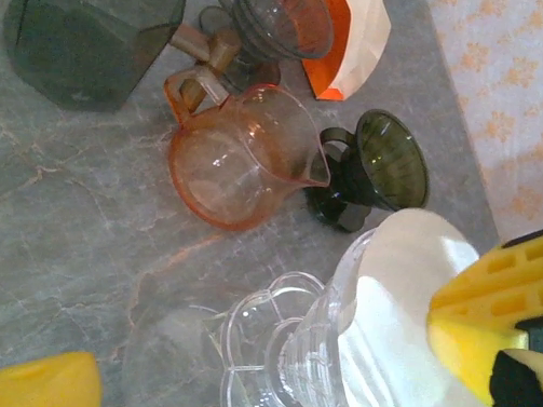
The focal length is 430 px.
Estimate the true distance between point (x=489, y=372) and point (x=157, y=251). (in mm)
241 mm
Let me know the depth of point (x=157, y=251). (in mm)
309 mm
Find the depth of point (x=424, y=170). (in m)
0.421 m
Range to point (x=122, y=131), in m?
0.323 m
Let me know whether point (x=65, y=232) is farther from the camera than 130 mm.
yes
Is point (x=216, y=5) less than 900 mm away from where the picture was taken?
yes
